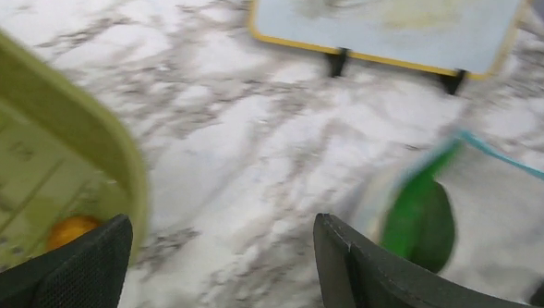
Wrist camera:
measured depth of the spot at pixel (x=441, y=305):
67 millimetres.
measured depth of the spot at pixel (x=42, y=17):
425 millimetres.
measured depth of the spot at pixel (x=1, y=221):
336 millimetres.
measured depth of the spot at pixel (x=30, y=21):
420 millimetres.
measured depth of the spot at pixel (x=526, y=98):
543 millimetres.
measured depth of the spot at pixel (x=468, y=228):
466 millimetres.
